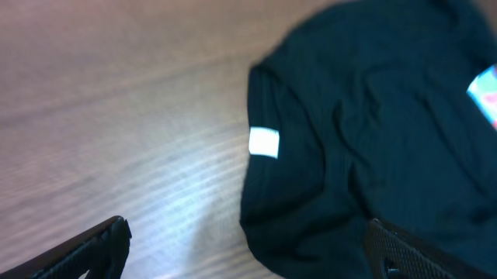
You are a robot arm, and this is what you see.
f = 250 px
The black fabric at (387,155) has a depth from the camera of 28 cm.
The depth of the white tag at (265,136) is 28 cm.
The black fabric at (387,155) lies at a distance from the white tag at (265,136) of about 14 cm.
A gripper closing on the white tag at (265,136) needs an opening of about 3 cm.
